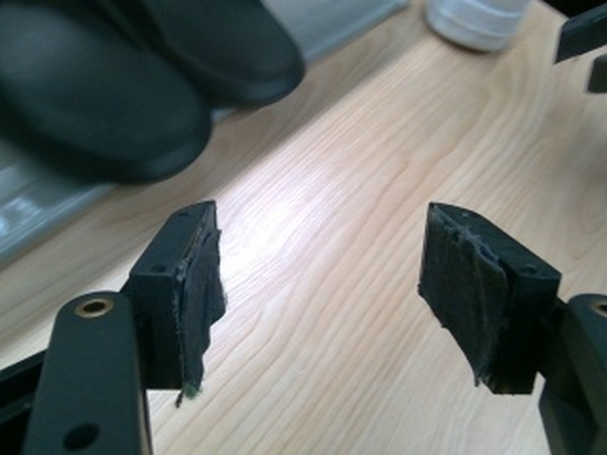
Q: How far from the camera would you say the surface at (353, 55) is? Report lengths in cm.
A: Roughly 34.5 cm.
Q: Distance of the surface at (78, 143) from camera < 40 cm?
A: Yes.
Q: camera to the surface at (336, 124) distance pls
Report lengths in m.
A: Roughly 0.300 m.
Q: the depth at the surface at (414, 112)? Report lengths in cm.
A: Roughly 32.8 cm.
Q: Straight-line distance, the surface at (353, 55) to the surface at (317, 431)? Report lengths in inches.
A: Roughly 11.2 in.
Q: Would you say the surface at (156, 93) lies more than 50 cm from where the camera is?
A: No.
